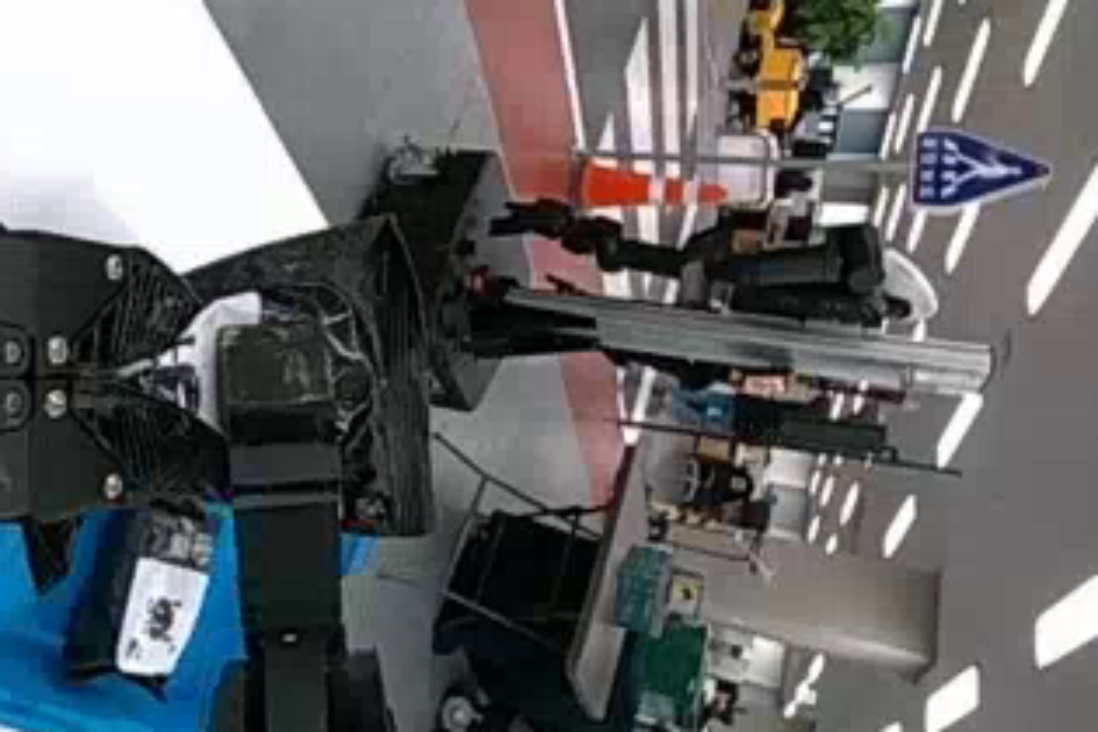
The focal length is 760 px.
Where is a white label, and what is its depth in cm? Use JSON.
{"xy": [169, 587], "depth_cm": 47.6}
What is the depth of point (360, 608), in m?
2.471
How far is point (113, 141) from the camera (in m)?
0.452
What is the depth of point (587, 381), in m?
5.036
